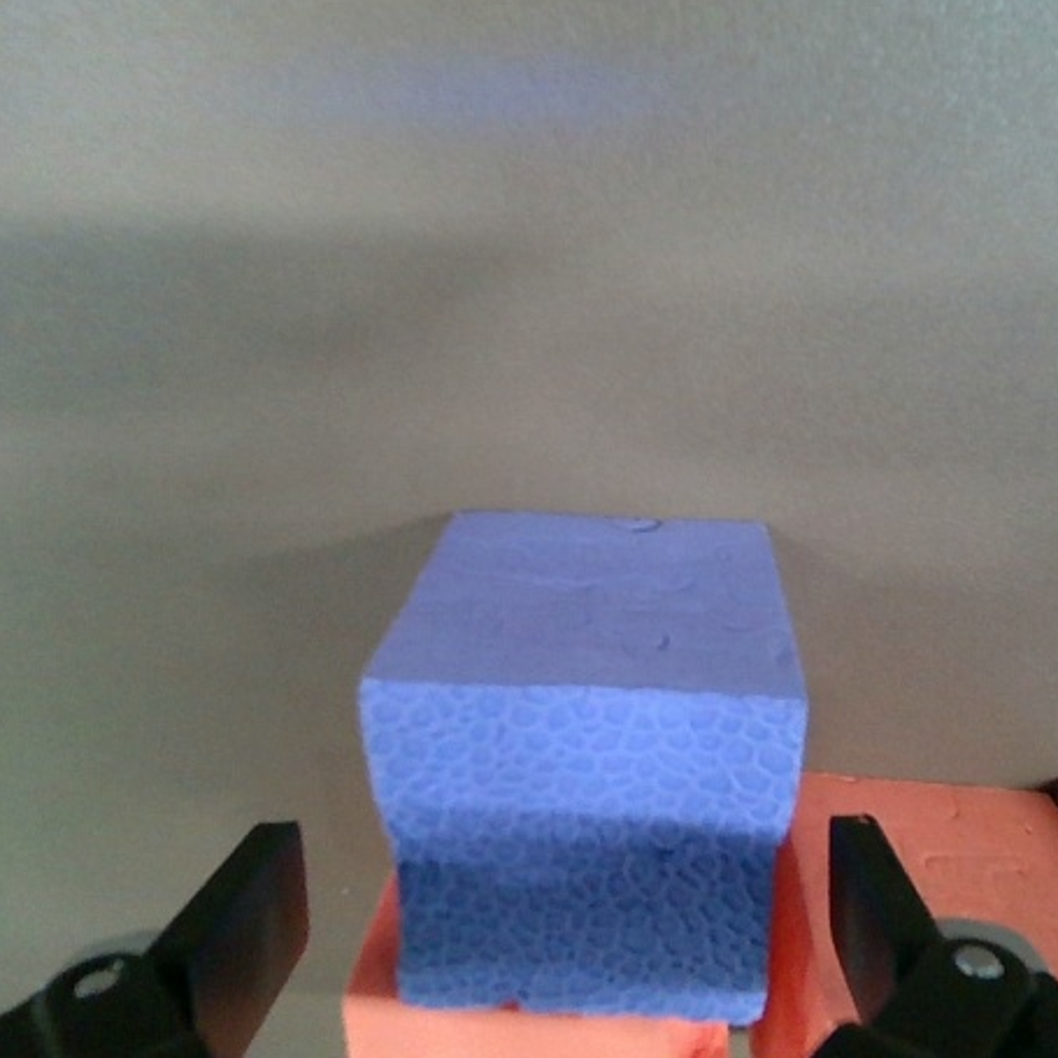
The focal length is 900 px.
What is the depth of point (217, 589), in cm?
18.2
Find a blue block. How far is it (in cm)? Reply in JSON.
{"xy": [584, 708], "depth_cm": 11.8}
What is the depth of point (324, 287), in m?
0.158
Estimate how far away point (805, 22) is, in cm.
13.9
